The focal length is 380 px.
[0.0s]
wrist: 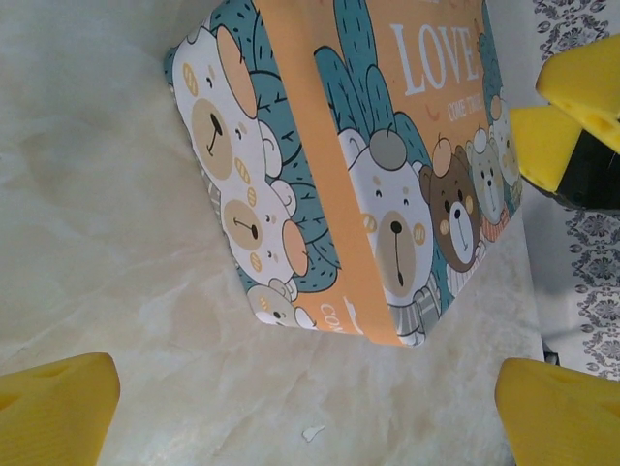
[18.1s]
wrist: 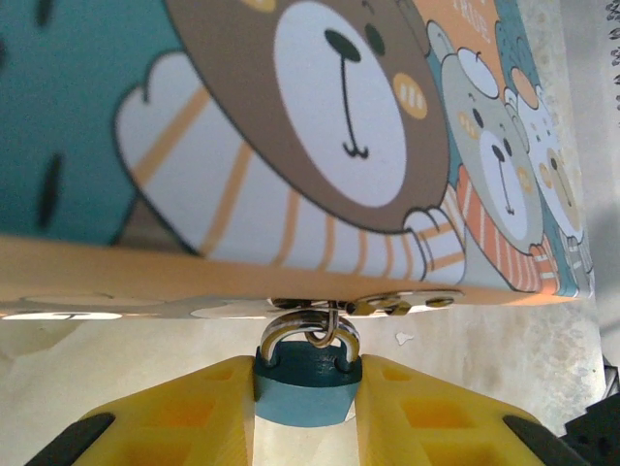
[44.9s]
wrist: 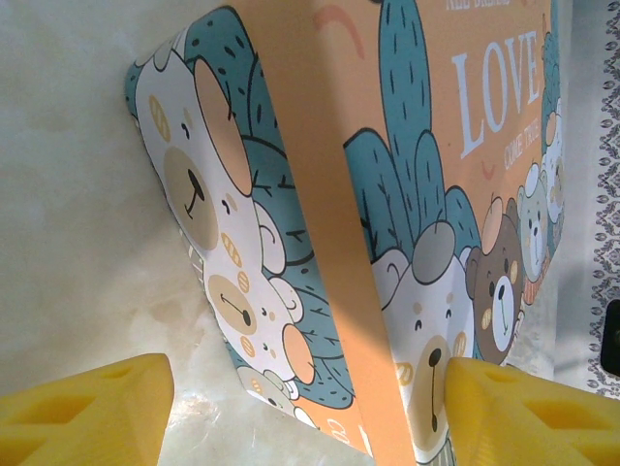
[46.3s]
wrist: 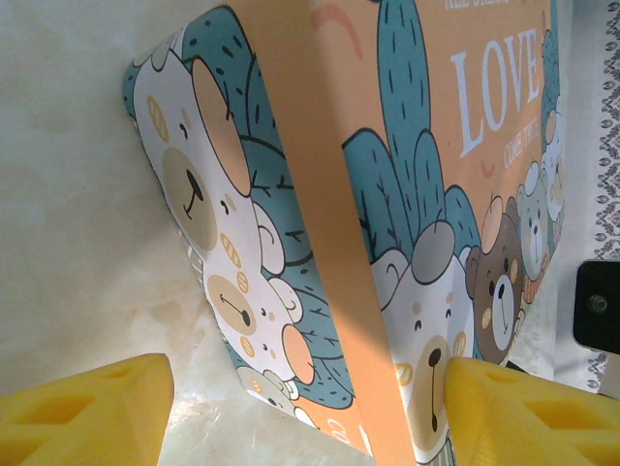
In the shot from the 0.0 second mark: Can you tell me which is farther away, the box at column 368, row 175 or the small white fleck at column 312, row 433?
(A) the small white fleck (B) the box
(A)
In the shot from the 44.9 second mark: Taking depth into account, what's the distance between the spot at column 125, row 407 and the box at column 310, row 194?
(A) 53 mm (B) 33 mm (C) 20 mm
(A)
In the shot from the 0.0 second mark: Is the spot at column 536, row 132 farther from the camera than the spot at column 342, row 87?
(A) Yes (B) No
(A)
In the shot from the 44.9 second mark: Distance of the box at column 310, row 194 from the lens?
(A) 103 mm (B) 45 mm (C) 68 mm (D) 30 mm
(C)
